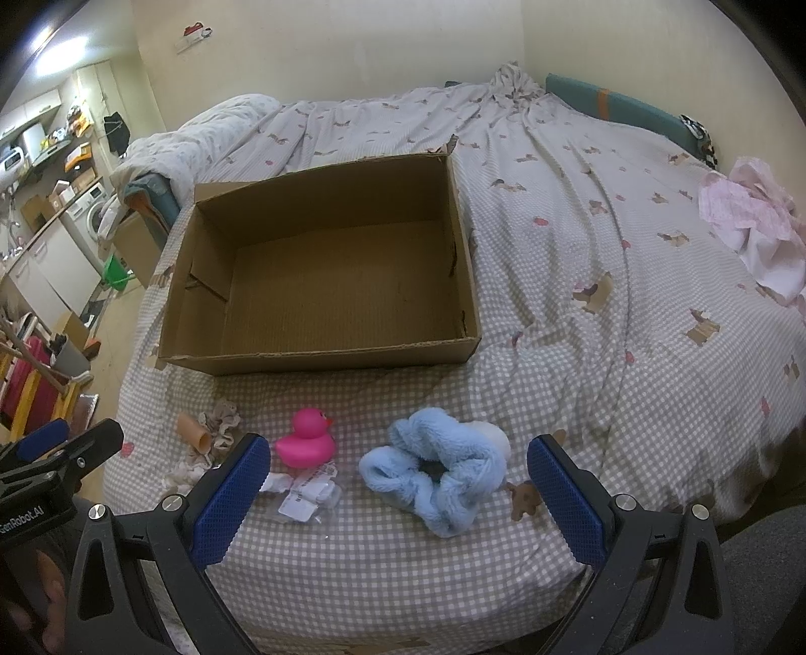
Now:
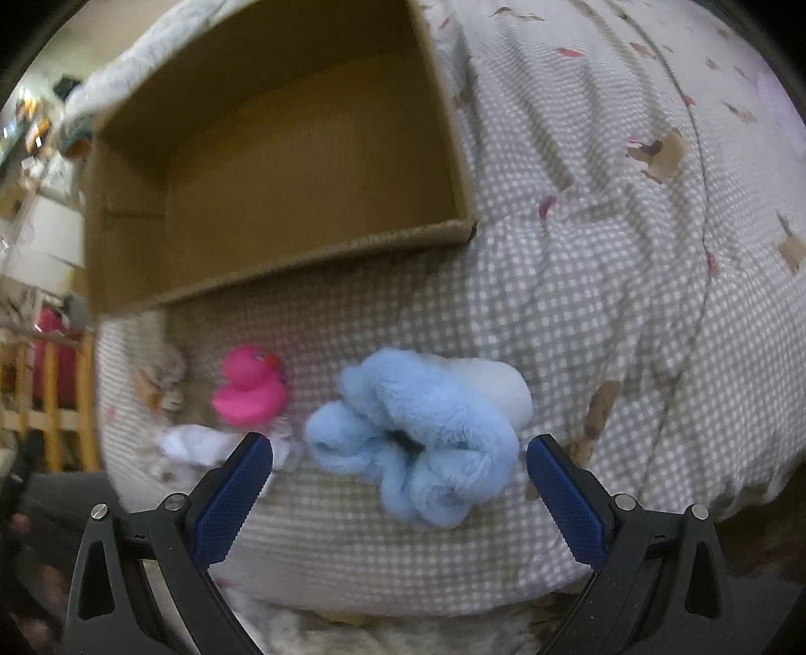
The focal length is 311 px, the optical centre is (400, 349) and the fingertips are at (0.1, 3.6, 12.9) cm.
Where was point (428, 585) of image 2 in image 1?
[443, 591]
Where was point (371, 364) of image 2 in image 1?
[416, 415]
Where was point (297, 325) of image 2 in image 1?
[348, 403]
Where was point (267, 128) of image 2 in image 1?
[328, 257]
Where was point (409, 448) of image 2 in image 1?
[434, 474]
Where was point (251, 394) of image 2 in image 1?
[312, 441]
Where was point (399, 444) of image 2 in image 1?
[427, 474]
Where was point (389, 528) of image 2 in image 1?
[411, 545]
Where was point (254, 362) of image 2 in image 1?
[319, 418]
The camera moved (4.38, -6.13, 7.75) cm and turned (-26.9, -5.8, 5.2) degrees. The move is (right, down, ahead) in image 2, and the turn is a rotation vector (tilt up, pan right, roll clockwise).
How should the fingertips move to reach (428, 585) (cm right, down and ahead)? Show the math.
Match in image 1: (443, 591)
Lens distortion: large, but it has little effect on this depth
Corrected for the turn = (443, 591) rotated by (26.9, 5.8, -5.2) degrees = (476, 407)
Parallax in y = 407 - 585 = -178 px
Pixels from centre = 407 - 349 = 58 px
Depth = (focal length * move down - pixels from centre * move ahead) / parallax = (311 * (-6.13) - 58 * 7.75) / (-178) = (-1906.43 - 449.5) / (-178) = -2355.93 / (-178) = 13.2 cm
Right of the camera ~ 1.5 cm
Down from the camera ~ 12.8 cm
Offset = (right, down, depth) - fingertips = (1.5, 12.8, 13.2) - (0.1, 3.6, 12.9) = (1.4, 9.2, 0.3) cm
Between the fingers? no
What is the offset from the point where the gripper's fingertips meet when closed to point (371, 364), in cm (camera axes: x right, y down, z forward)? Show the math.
Match in image 1: (416, 415)
Lens distortion: small
Corrected for the turn = (416, 415) rotated by (26.9, 5.8, -5.2) degrees = (448, 263)
Parallax in y = 263 - 364 = -101 px
Pixels from centre = 263 - 349 = -86 px
Depth = (focal length * move down - pixels from centre * move ahead) / parallax = (311 * (-6.13) - (-86) * 7.75) / (-101) = (-1906.43 - (-666.5)) / (-101) = -1239.93 / (-101) = 12.3 cm
Right of the camera = (x - centre x) * depth / focal length = (371 - 400) * 12.3 / 311 = -1.1 cm
Down from the camera = (y - centre y) * depth / focal length = (364 - 349) * 12.3 / 311 = 0.6 cm
Offset = (right, down, depth) - fingertips = (-1.1, 0.6, 12.3) - (0.1, 3.6, 12.9) = (-1.2, -3.0, -0.6) cm
Between the fingers? no
